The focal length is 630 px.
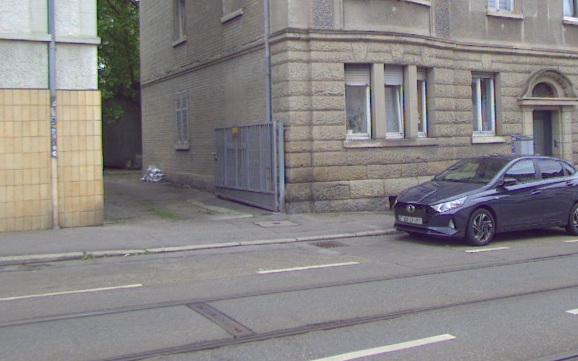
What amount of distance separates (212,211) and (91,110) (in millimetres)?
3595

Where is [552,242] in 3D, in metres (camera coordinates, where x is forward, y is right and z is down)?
(9.97, 4.26, 0.96)

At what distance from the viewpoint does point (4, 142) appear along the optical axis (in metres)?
10.3

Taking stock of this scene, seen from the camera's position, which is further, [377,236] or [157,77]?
[157,77]

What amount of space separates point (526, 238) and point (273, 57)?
6.39 metres

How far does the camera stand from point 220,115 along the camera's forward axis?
16.6 metres

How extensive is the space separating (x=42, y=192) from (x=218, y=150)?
20.7 feet

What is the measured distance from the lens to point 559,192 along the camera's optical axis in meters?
11.1

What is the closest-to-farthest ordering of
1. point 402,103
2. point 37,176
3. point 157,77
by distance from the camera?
point 37,176 < point 402,103 < point 157,77

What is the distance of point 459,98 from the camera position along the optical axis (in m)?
15.5

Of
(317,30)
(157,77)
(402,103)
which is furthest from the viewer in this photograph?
(157,77)

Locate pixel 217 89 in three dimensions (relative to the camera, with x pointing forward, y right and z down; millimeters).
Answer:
(16659, -1883, -2342)

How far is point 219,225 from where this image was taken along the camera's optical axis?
1116 centimetres

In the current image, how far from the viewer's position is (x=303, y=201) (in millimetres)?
13525

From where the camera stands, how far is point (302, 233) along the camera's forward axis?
424 inches

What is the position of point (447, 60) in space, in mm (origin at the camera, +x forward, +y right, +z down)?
(15152, 3948, -2846)

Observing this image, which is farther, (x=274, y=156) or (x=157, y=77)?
(x=157, y=77)

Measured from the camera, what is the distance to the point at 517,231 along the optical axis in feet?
36.9

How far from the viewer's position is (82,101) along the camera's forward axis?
10.9 meters

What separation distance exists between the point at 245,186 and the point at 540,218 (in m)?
6.68

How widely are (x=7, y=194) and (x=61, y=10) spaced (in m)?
3.08

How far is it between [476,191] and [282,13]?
5.74 meters
